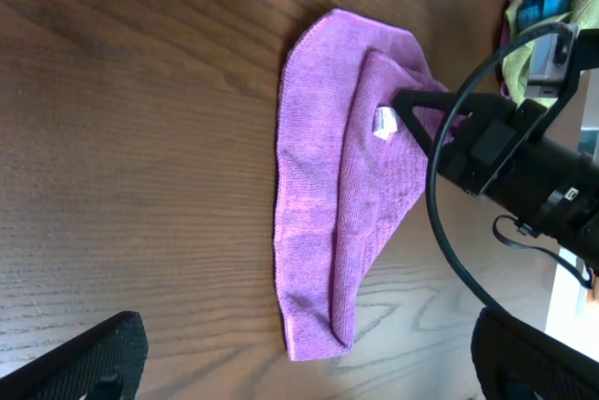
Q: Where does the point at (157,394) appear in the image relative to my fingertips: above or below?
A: below
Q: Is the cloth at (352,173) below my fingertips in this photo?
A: no
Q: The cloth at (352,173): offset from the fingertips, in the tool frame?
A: 4.2 centimeters right, 4.0 centimeters down, 20.9 centimeters forward
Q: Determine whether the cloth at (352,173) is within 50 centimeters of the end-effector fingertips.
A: yes
